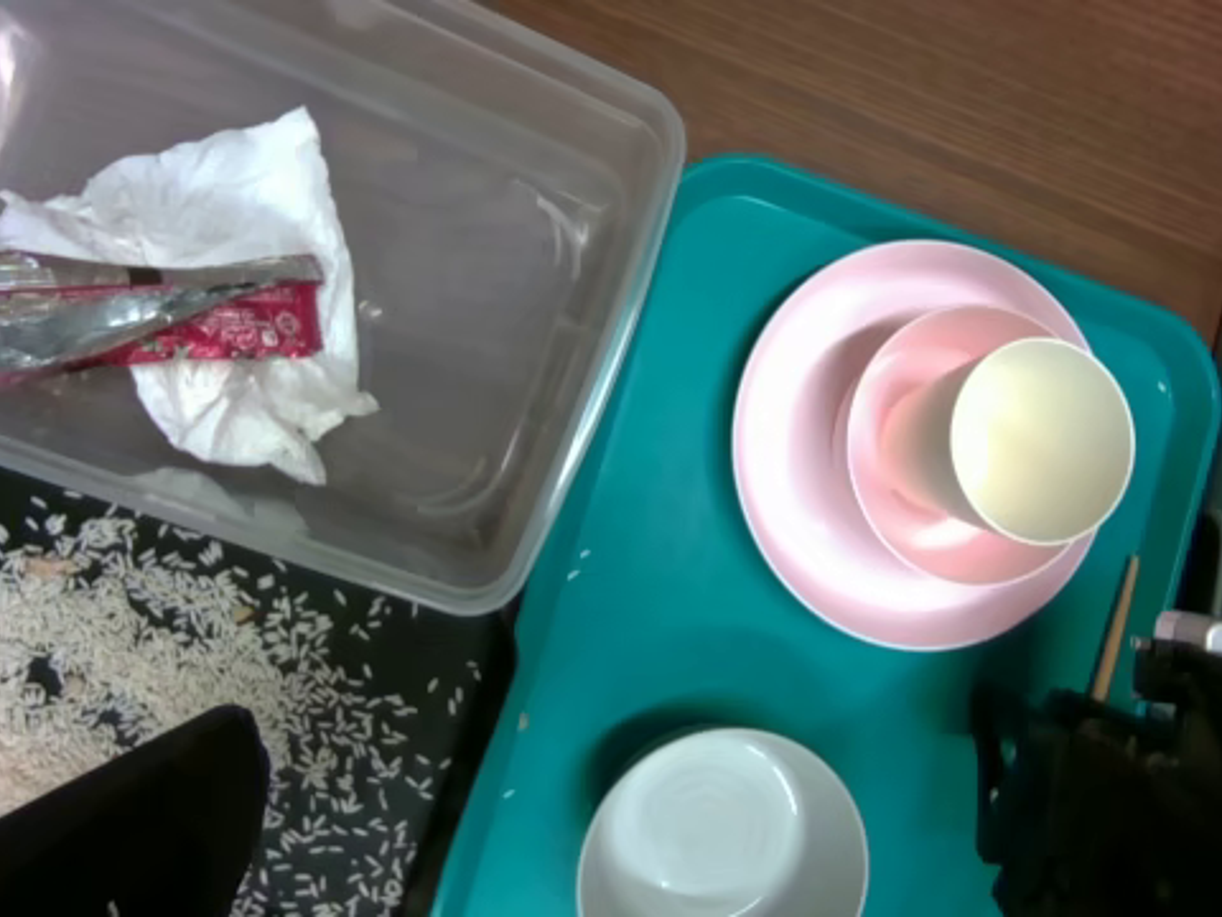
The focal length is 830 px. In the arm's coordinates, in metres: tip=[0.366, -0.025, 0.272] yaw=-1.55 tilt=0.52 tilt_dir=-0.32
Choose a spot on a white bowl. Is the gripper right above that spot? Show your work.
White bowl: at (726, 831)
Going straight down, the gripper lands at: (547, 556)
Error right in the picture ≈ 0.081 m
Error up in the picture ≈ -0.126 m
Picture right, in the arm's axes = (cos(yaw), sin(yaw)) = (cos(-1.55), sin(-1.55)) = (0.021, -1.000)
Picture up, in the arm's axes = (-sin(yaw), cos(yaw)) = (1.000, 0.021)
Move = error right × picture right + error up × picture up = 0.081 × (0.021, -1.000) + (-0.126) × (1.000, 0.021) = (-0.124, -0.084) m
New position = tip + move = (0.366, -0.025) + (-0.124, -0.084) = (0.242, -0.109) m
Length of the move = √((-0.124)² + (-0.084)²) = 0.150 m
Lined up (within 0.02 m)? 0.150 ≥ 0.02, so no
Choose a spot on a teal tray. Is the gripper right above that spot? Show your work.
Teal tray: at (670, 640)
Going straight down, the gripper lands at: (547, 556)
Error right in the picture ≈ 0.056 m
Error up in the picture ≈ -0.039 m
Picture right, in the arm's axes = (cos(yaw), sin(yaw)) = (cos(-1.55), sin(-1.55)) = (0.021, -1.000)
Picture up, in the arm's axes = (-sin(yaw), cos(yaw)) = (1.000, 0.021)
Move = error right × picture right + error up × picture up = 0.056 × (0.021, -1.000) + (-0.039) × (1.000, 0.021) = (-0.038, -0.057) m
New position = tip + move = (0.366, -0.025) + (-0.038, -0.057) = (0.328, -0.082) m
Length of the move = √((-0.038)² + (-0.057)²) = 0.069 m
Lined up (within 0.02 m)? 0.069 ≥ 0.02, so no
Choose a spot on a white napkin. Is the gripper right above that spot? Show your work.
White napkin: at (217, 202)
Going straight down, the gripper lands at: (547, 556)
Error right in the picture ≈ -0.129 m
Error up in the picture ≈ 0.140 m
Picture right, in the arm's axes = (cos(yaw), sin(yaw)) = (cos(-1.55), sin(-1.55)) = (0.021, -1.000)
Picture up, in the arm's axes = (-sin(yaw), cos(yaw)) = (1.000, 0.021)
Move = error right × picture right + error up × picture up = -0.129 × (0.021, -1.000) + 0.140 × (1.000, 0.021) = (0.137, 0.132) m
New position = tip + move = (0.366, -0.025) + (0.137, 0.132) = (0.503, 0.107) m
Length of the move = √(0.137² + 0.132²) = 0.190 m
Lined up (within 0.02 m)? 0.190 ≥ 0.02, so no
